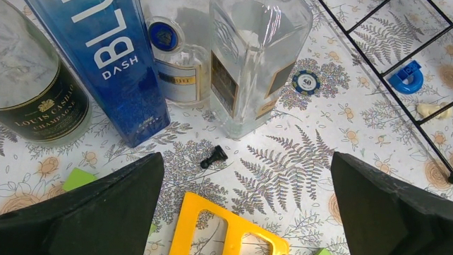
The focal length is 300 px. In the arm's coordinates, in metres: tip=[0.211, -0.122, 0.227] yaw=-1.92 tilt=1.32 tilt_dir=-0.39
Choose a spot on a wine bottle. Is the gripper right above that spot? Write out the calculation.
Wine bottle: at (11, 78)
Going straight down, the gripper lands at: (224, 217)
Offset right in the image ≈ -0.179 m
Offset up in the image ≈ 0.085 m
Image right, in the arm's axes = (cos(yaw), sin(yaw)) = (cos(-1.92), sin(-1.92)) = (-0.342, -0.940)
Image up, in the arm's axes = (-sin(yaw), cos(yaw)) = (0.940, -0.342)
Move = offset right · image right + offset up · image up = -0.179 · (-0.342, -0.940) + 0.085 · (0.940, -0.342) = (0.141, 0.139) m
Target = tip + move = (0.211, -0.122) + (0.141, 0.139) = (0.352, 0.017) m
Length of the move = √(0.141² + 0.139²) = 0.198 m
Lined up (within 0.02 m)? 0.198 ≥ 0.02, so no
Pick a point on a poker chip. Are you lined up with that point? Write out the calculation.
Poker chip: at (305, 80)
Going straight down, the gripper lands at: (224, 217)
Offset right in the image ≈ 0.108 m
Offset up in the image ≈ 0.191 m
Image right, in the arm's axes = (cos(yaw), sin(yaw)) = (cos(-1.92), sin(-1.92)) = (-0.342, -0.940)
Image up, in the arm's axes = (-sin(yaw), cos(yaw)) = (0.940, -0.342)
Move = offset right · image right + offset up · image up = 0.108 · (-0.342, -0.940) + 0.191 · (0.940, -0.342) = (0.143, -0.167) m
Target = tip + move = (0.211, -0.122) + (0.143, -0.167) = (0.354, -0.289) m
Length of the move = √(0.143² + (-0.167)²) = 0.220 m
Lined up (within 0.02 m)? 0.220 ≥ 0.02, so no
